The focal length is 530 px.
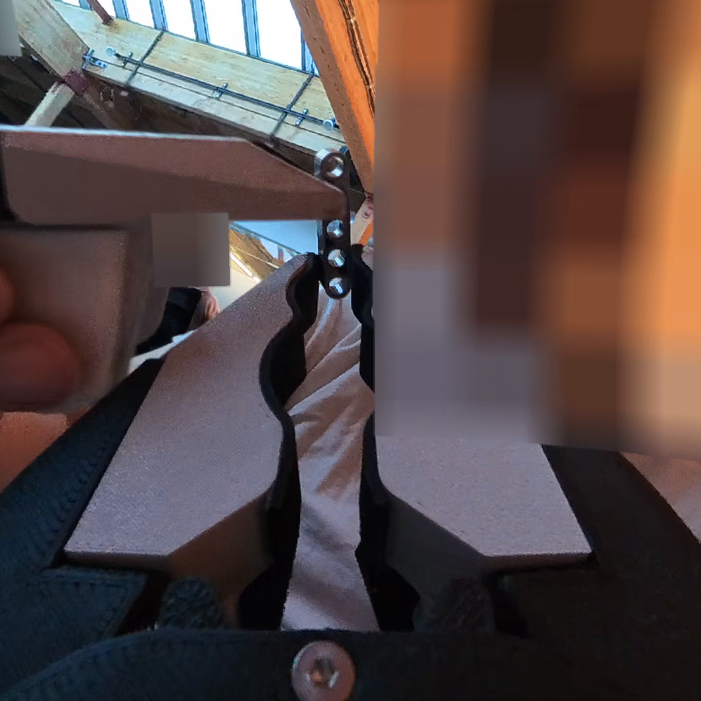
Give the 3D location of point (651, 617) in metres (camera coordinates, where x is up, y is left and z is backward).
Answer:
(-0.028, -0.032, -0.062)

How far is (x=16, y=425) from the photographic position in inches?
10.57

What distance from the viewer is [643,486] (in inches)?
2.97

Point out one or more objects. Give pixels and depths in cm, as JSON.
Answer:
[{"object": "grey holed beam", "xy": [334, 260], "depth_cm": 13.2}]

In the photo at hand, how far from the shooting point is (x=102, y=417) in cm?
8.4

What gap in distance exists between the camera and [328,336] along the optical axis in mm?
460

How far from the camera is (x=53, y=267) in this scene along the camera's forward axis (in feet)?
0.328

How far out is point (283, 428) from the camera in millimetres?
83

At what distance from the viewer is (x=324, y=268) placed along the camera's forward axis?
13.2 centimetres

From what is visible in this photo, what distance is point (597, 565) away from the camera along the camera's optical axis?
6.7 centimetres

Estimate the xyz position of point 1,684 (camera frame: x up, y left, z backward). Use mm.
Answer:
(-33, 35, -56)
